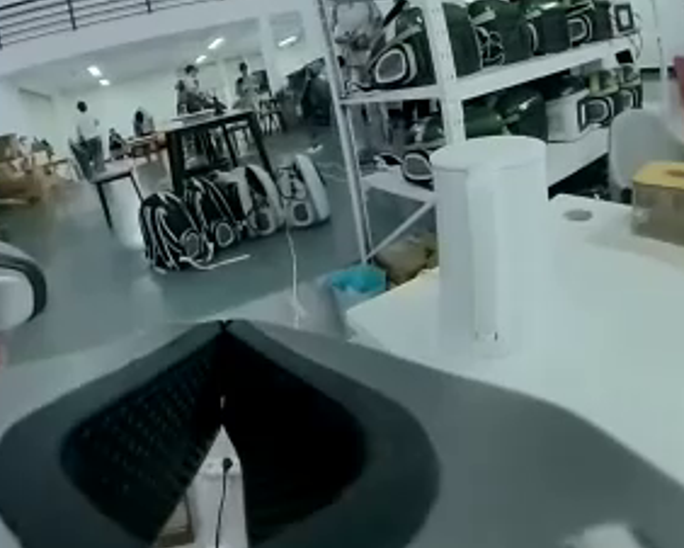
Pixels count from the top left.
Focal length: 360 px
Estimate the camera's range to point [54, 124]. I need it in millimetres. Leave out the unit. 4901
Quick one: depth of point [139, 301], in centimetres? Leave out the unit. 164.3
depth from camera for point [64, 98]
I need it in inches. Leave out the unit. 188.0
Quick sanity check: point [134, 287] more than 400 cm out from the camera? no
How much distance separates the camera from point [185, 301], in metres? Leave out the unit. 1.609
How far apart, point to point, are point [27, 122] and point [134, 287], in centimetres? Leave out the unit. 593.8
